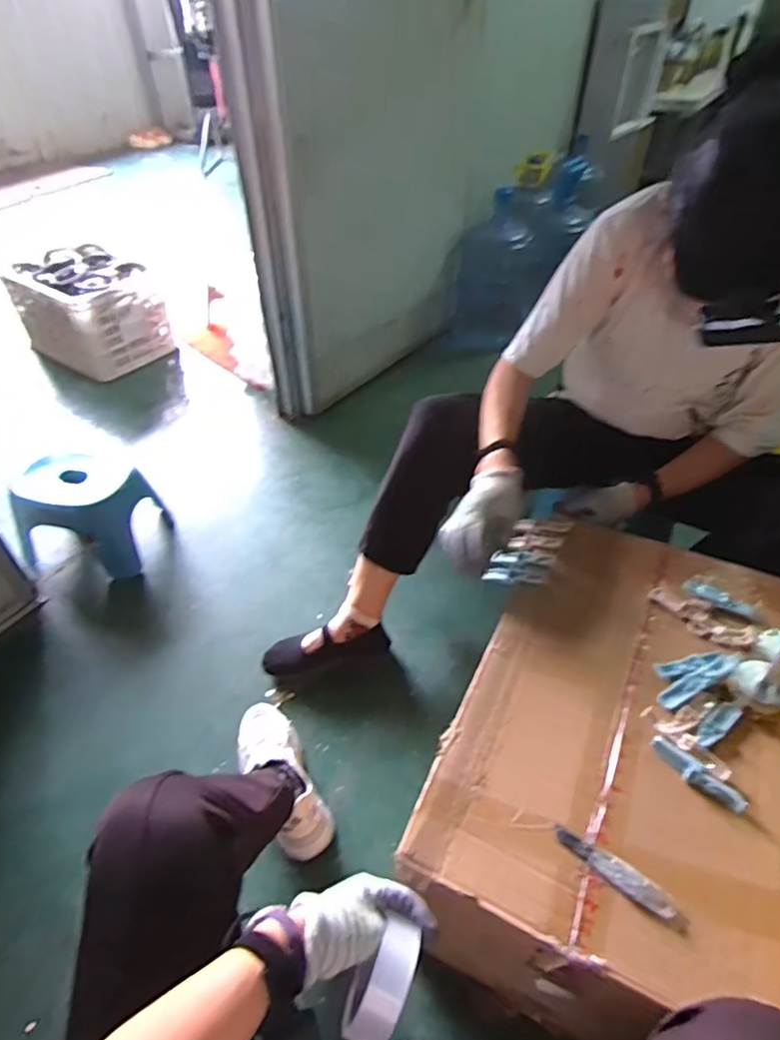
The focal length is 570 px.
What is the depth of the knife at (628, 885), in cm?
56.9
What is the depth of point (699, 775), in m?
0.62
